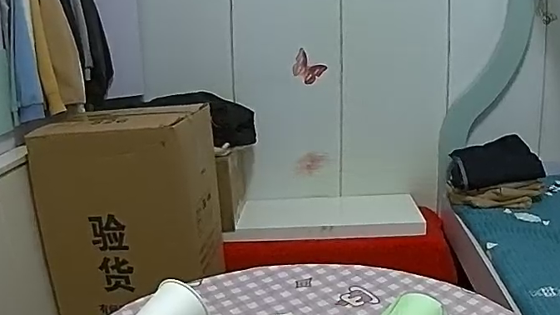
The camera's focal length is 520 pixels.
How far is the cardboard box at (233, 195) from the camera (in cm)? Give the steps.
Physical span: about 27.9 cm
Edges: (233, 147), (233, 229)
Apparent span = 229 - 147 = 82 px
Depth = focal length * physical span / apparent span = 520 * 27.9 / 82 = 176.9 cm
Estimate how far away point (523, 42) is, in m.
1.73
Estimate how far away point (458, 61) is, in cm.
180.1
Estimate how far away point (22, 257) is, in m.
1.22
